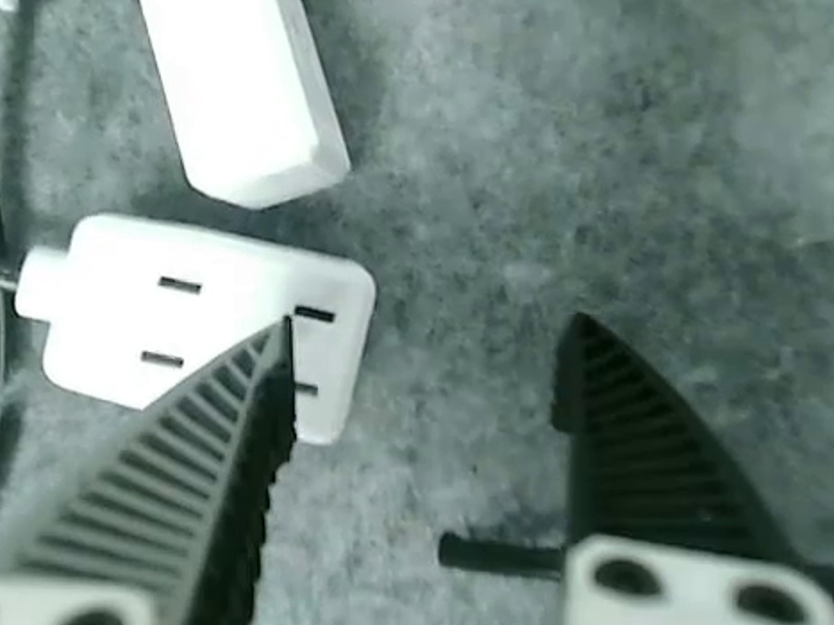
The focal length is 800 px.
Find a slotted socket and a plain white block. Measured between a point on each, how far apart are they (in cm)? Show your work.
Slotted socket: pixel (188, 327), depth ~ 12.8 cm
Plain white block: pixel (234, 40), depth ~ 12.1 cm
Gap across the image ~ 4.5 cm
Depth gap = 12.8 - 12.1 = 0.7 cm
Total distance = sqrt(gap across the image**2 + depth gap**2) = sqrt(4.5**2 + 0.7**2) = 4.6 cm
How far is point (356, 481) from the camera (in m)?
0.150
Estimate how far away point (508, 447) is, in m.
0.149
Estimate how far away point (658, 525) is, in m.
0.082
